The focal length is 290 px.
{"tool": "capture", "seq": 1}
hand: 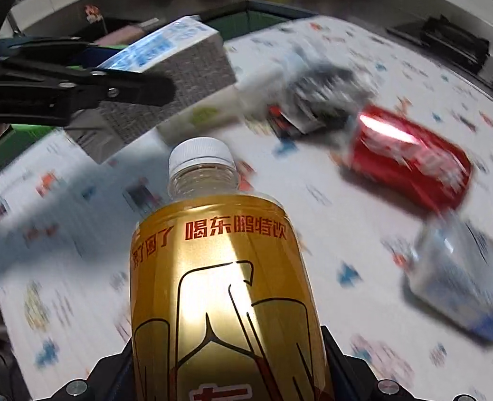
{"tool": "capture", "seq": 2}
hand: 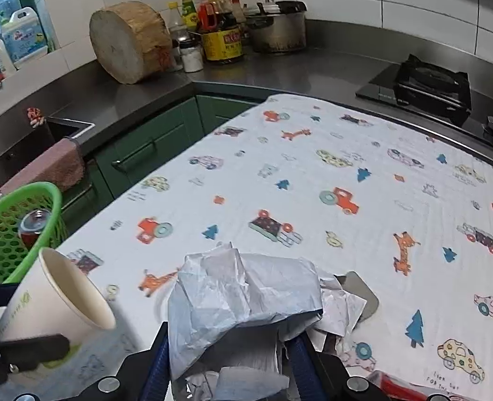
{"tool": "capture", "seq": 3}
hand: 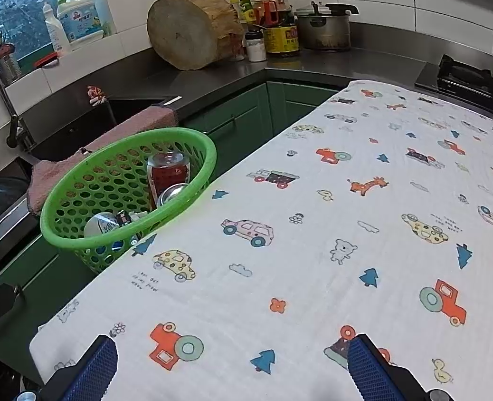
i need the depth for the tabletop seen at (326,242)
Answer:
24.9 centimeters
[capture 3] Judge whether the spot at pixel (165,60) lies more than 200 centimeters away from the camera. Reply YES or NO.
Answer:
NO
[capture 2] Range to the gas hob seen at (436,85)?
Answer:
58.7 centimeters
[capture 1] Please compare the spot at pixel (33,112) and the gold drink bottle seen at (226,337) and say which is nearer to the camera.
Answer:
The gold drink bottle seen at (226,337)
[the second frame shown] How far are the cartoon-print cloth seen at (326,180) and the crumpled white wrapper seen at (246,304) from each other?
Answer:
27.2 centimeters
